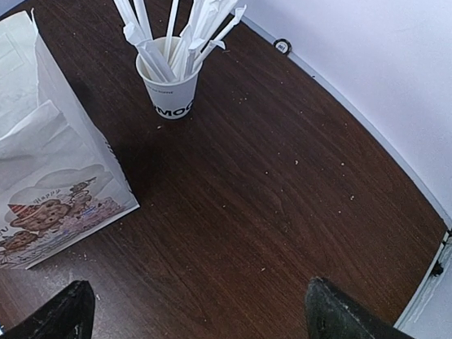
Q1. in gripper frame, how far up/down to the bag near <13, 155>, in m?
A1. Shift 0.027 meters up.

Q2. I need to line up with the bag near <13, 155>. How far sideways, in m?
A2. Looks like 0.113 meters left.

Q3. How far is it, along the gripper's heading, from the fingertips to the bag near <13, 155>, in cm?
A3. 6.9 centimeters forward.

